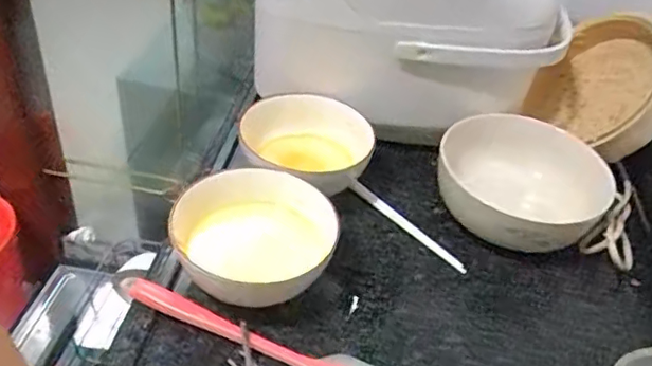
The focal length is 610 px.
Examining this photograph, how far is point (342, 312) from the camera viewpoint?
57.8 centimetres

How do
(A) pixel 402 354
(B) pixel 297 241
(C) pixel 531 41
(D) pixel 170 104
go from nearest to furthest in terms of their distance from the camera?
(A) pixel 402 354 < (B) pixel 297 241 < (C) pixel 531 41 < (D) pixel 170 104

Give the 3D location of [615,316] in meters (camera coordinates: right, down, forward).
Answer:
(0.286, 0.132, 0.598)

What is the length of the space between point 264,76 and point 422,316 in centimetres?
36.9

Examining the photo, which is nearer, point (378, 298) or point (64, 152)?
point (378, 298)

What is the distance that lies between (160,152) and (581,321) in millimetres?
954

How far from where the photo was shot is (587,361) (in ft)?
1.835

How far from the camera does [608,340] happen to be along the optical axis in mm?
572

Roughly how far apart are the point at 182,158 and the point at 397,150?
0.655 metres

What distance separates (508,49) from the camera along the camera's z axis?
0.662 metres

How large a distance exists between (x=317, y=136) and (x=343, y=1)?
0.159 m

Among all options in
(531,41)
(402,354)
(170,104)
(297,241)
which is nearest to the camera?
(402,354)

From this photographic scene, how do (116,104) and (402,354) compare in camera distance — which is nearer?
(402,354)

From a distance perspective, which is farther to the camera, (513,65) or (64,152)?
(64,152)

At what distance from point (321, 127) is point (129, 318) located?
1.007ft

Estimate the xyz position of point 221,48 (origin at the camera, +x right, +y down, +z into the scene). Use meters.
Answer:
(-0.194, -0.251, 1.125)

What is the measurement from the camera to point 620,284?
2.102ft

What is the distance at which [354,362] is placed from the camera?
20.77 inches

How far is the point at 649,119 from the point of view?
0.728m

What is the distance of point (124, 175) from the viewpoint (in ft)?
4.408

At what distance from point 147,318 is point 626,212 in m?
0.555

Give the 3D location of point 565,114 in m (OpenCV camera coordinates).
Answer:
(0.332, -0.094, 0.838)

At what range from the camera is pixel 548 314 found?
596 mm
